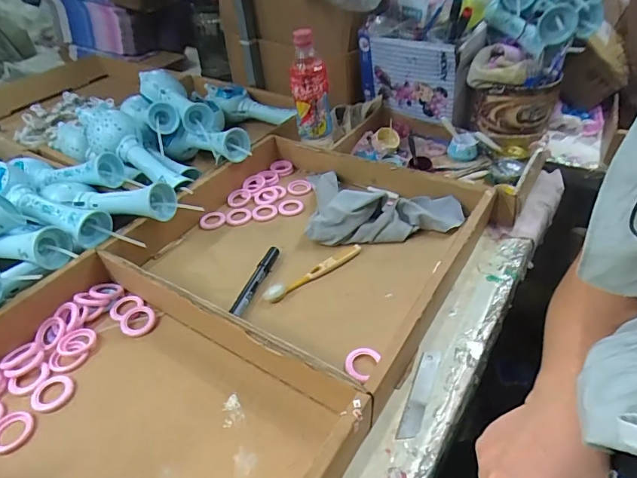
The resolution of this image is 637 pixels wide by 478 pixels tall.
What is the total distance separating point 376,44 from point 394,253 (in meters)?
0.39

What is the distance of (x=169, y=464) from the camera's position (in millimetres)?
352

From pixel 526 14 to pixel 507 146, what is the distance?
0.691 ft

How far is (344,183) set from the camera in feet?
2.19

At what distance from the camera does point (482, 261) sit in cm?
52.4

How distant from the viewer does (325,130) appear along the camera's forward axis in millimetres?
710

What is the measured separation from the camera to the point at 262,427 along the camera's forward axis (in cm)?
37.6

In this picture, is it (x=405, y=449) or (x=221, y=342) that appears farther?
(x=221, y=342)

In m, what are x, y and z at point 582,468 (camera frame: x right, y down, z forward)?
(0.168, 0.146, 0.269)

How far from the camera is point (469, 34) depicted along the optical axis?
65.2 cm

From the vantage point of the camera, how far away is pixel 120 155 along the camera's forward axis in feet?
2.11

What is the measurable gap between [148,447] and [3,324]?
0.21 metres

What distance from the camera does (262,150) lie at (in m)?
0.70

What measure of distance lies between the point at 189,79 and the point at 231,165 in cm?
34.3

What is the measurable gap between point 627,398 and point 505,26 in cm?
62.6

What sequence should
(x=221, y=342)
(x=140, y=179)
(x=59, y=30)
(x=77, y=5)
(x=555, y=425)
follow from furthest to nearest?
(x=59, y=30) > (x=77, y=5) > (x=140, y=179) > (x=221, y=342) > (x=555, y=425)

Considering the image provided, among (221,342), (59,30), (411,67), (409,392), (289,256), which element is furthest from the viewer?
(59,30)

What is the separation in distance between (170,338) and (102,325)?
0.282 ft

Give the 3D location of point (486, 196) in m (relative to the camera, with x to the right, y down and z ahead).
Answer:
(0.213, -0.054, 0.537)

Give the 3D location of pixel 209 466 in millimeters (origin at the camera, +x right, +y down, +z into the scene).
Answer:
(-90, 189, 351)

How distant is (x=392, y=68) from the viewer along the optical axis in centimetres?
72.1

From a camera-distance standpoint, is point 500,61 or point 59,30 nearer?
point 500,61

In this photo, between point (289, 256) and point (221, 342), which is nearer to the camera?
point (221, 342)
